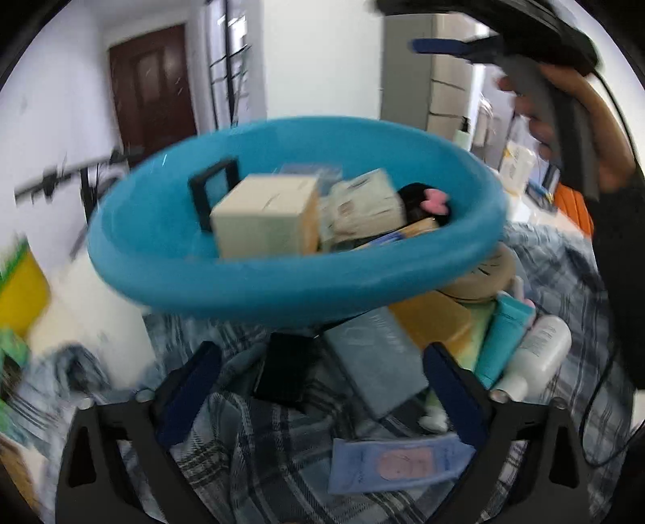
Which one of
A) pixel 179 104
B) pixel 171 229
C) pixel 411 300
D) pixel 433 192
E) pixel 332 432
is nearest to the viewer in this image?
pixel 332 432

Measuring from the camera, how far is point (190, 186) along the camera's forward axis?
216 mm

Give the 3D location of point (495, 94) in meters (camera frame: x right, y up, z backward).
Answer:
(1.943, 1.982, -1.696)

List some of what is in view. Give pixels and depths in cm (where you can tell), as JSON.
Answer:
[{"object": "blue basin", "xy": [282, 282], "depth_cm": 7.0}, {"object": "white bottle", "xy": [536, 355]}, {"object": "grey-blue flat box", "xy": [375, 359], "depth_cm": 13.8}, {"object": "teal tube", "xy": [504, 339], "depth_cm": 12.8}, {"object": "light blue sachet", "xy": [397, 464], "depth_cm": 9.9}, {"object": "plaid cloth", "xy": [262, 456], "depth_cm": 9.8}]

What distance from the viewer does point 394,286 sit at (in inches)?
2.89

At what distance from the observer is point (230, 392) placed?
12.6 centimetres

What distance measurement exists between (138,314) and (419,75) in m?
1.875

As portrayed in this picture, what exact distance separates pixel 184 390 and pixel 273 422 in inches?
2.40

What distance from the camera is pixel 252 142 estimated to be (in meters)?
0.295

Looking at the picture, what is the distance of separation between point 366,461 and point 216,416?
0.083 metres

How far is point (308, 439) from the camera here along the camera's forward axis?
114mm

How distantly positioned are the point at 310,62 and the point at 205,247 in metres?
1.531

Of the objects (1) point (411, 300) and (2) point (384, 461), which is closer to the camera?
(2) point (384, 461)

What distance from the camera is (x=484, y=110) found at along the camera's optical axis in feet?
5.300

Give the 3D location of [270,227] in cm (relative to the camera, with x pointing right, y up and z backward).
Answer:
(-2.8, 2.5, -13.3)

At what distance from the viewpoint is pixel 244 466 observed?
0.088 m

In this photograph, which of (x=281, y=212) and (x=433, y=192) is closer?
(x=281, y=212)

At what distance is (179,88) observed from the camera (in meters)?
2.417
